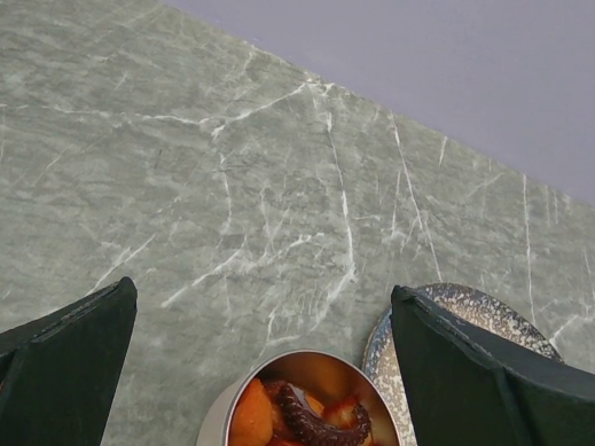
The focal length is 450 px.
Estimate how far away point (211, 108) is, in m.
0.43
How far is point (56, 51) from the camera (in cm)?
38.5
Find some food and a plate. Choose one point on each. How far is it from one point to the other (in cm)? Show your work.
Food: at (251, 425), depth: about 23.9 cm
Plate: at (468, 303), depth: about 44.0 cm
Gap in the image plane: about 20.4 cm
Depth gap = 44.0 - 23.9 = 20.1 cm
Straight-line distance = sqrt(gap in the image plane^2 + depth gap^2) = sqrt(20.4^2 + 20.1^2) = 28.6 cm
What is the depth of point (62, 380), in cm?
10.1
